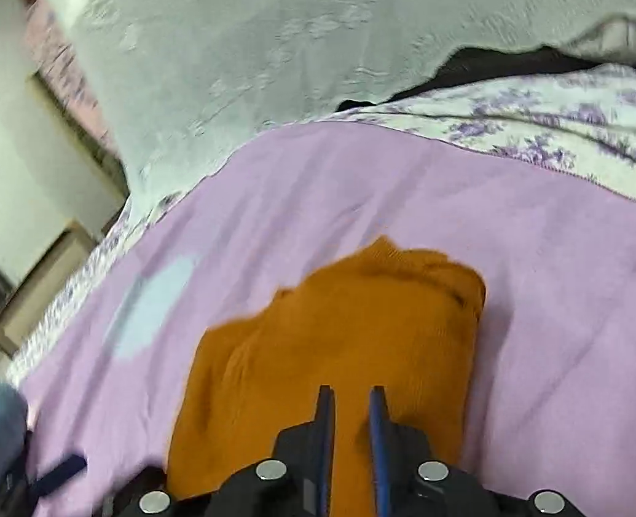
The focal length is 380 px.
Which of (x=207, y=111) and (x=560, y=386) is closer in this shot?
(x=560, y=386)

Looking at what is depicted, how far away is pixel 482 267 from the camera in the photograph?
0.767ft

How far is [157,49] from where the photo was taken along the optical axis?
0.691 meters

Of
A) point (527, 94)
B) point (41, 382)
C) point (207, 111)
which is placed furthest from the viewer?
point (207, 111)

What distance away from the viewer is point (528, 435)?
139 mm

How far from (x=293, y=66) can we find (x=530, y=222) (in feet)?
1.735

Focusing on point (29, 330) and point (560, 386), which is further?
point (29, 330)

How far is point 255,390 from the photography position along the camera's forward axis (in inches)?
7.37

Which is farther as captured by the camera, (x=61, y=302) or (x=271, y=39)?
(x=61, y=302)

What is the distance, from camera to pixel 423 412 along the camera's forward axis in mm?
133

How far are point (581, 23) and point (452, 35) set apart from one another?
0.184 metres

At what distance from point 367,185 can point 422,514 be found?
1.109 feet

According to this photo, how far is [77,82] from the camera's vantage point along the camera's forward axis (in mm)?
1216

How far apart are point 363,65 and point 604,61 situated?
0.362 metres

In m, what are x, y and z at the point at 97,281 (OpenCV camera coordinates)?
(-0.506, 0.039, 0.759)

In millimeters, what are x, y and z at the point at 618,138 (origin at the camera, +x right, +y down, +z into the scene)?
(228, -103, 215)

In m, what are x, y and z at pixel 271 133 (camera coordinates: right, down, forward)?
(-0.087, -0.229, 0.660)

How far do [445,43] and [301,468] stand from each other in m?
0.550

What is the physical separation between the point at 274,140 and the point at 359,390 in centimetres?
54.0

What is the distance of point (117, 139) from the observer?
0.939 meters

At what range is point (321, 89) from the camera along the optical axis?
62.6 cm

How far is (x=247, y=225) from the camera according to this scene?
0.456m

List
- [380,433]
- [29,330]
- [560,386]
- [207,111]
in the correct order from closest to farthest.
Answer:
[380,433] → [560,386] → [207,111] → [29,330]
